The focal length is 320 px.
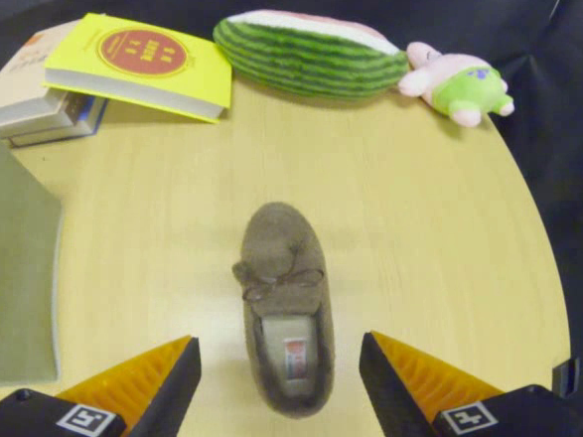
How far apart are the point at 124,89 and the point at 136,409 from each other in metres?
0.404

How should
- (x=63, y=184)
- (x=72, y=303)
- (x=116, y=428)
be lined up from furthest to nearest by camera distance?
(x=63, y=184), (x=72, y=303), (x=116, y=428)

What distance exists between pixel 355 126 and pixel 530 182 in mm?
653

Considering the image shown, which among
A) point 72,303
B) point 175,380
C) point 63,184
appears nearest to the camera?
point 175,380

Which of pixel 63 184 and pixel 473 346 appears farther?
pixel 63 184

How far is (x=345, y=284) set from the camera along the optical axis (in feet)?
1.110

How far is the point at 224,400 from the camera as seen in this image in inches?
10.53

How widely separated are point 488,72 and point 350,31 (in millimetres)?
211

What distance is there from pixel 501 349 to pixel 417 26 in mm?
738

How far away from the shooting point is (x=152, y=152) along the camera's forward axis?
396 mm

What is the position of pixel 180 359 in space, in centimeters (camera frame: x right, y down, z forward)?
(-4.7, 6.9, 11.8)

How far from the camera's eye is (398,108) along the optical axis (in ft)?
1.588

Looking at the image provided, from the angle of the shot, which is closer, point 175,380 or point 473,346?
point 175,380

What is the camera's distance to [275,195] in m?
0.384

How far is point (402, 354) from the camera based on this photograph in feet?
0.389

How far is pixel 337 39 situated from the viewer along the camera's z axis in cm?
35.1

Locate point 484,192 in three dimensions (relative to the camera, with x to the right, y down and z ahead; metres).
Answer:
(0.297, -0.044, 0.427)

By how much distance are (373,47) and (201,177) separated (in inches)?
12.14

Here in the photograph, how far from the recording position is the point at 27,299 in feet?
0.774

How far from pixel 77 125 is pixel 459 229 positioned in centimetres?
56.4

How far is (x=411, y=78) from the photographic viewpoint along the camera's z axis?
1.409 feet

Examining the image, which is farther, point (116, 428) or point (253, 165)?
point (253, 165)

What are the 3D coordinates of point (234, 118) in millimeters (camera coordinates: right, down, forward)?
(-81, -165, 436)
